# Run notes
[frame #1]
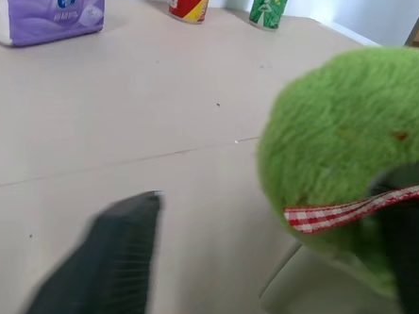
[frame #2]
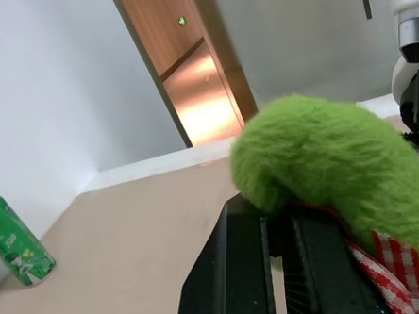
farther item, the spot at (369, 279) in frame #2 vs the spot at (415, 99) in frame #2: spot at (415, 99) in frame #2
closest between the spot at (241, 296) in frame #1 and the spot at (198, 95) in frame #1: spot at (241, 296) in frame #1
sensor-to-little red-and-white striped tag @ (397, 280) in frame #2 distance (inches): 2.4
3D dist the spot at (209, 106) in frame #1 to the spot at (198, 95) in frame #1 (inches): 0.9
